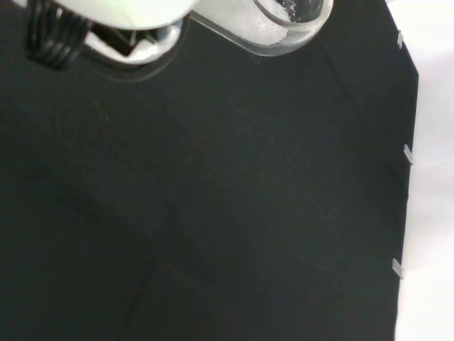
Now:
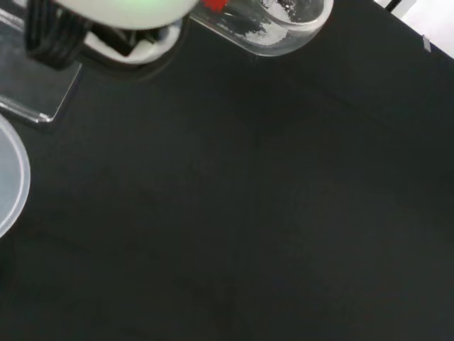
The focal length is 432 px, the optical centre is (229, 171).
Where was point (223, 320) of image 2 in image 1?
[170, 218]
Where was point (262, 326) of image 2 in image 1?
[204, 237]
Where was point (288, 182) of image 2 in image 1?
[262, 110]
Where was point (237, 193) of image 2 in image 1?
[216, 98]
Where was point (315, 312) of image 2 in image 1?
[251, 241]
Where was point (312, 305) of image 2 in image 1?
[250, 234]
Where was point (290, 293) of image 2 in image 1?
[236, 215]
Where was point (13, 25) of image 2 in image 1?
out of view
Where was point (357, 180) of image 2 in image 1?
[316, 135]
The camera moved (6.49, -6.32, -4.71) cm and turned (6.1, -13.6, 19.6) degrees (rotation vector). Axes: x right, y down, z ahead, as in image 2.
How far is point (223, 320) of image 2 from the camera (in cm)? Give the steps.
Same point in image 1: (170, 218)
Lens distortion: small
With the camera's turn undone = (170, 218) rotated by (-6.1, 13.6, -19.6) degrees = (299, 265)
Disparity in x = 299 - 223 = 76 px
Pixels from centre = 299 - 229 = 70 px
Depth = (focal length × move right - pixels from centre × move ahead) / disparity = (432 × 6.49 - 70 × (-4.71)) / 76 = (2803.68 - (-329.7)) / 76 = 3133.38 / 76 = 41.2 cm
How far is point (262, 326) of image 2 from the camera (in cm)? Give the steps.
Same point in image 1: (204, 237)
Lens distortion: small
With the camera's turn undone = (204, 237) rotated by (-6.1, 13.6, -19.6) degrees = (339, 273)
Disparity in x = 339 - 262 = 77 px
Pixels from centre = 339 - 229 = 110 px
Depth = (focal length × move right - pixels from centre × move ahead) / disparity = (432 × 6.49 - 110 × (-4.71)) / 77 = (2803.68 - (-518.1)) / 77 = 3321.78 / 77 = 43.1 cm
